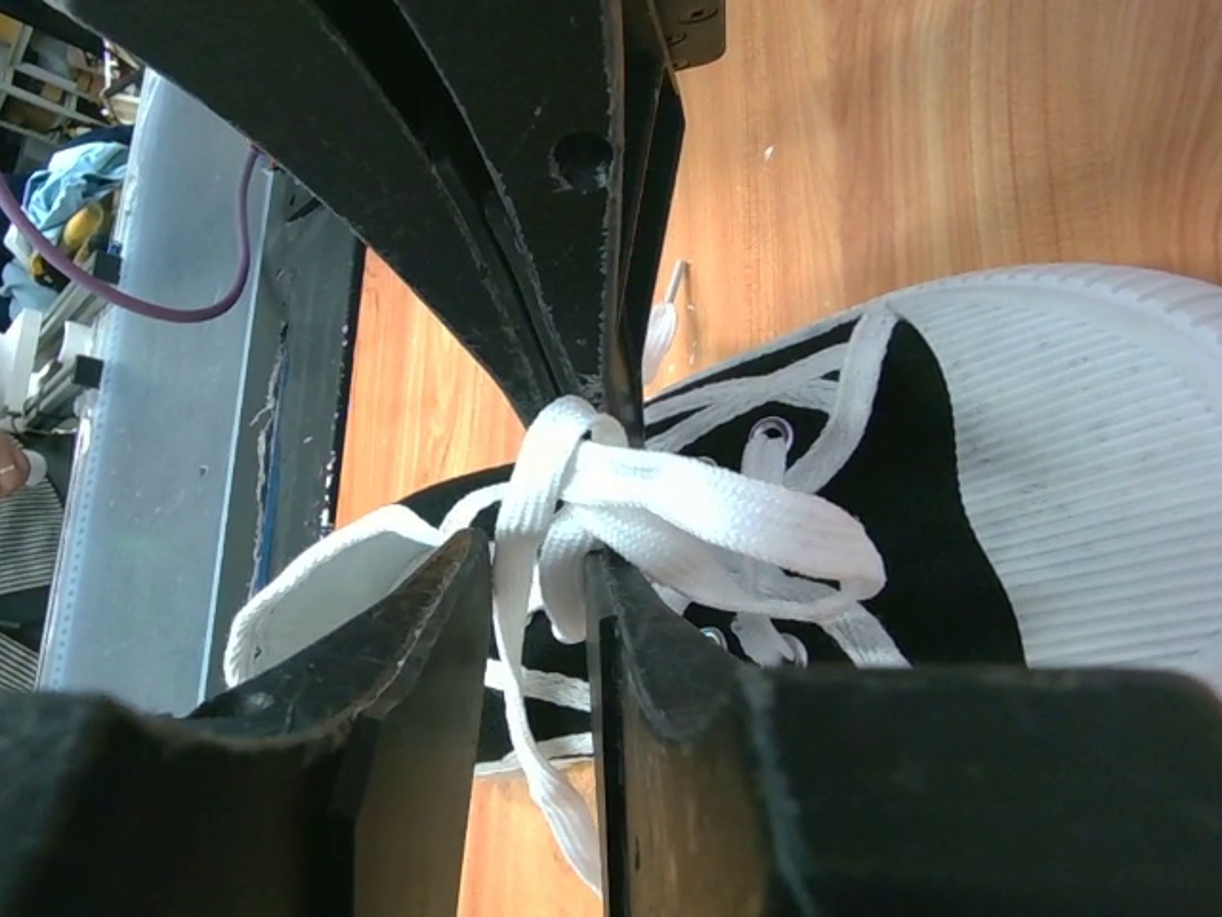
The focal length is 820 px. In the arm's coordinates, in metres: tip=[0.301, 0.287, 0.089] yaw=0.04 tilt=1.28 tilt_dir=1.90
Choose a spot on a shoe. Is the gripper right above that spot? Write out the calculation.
Shoe: pixel (1039, 469)
Going straight down, the gripper lands at: (535, 553)
Error right in the picture: about 0.076 m
Error up in the picture: about 0.007 m
Picture right, in the arm's axes = (cos(yaw), sin(yaw)) = (cos(0.04), sin(0.04)) = (0.999, 0.040)
Picture up, in the arm's axes = (-sin(yaw), cos(yaw)) = (-0.040, 0.999)
Move = error right * picture right + error up * picture up = 0.076 * (0.999, 0.040) + 0.007 * (-0.040, 0.999) = (0.076, 0.010) m
Goal = tip + move = (0.301, 0.287) + (0.076, 0.010) = (0.377, 0.297) m
Distance to move = sqrt(0.076^2 + 0.010^2) = 0.077 m
Lined up (within 0.02 m)? 0.077 >= 0.02, so no
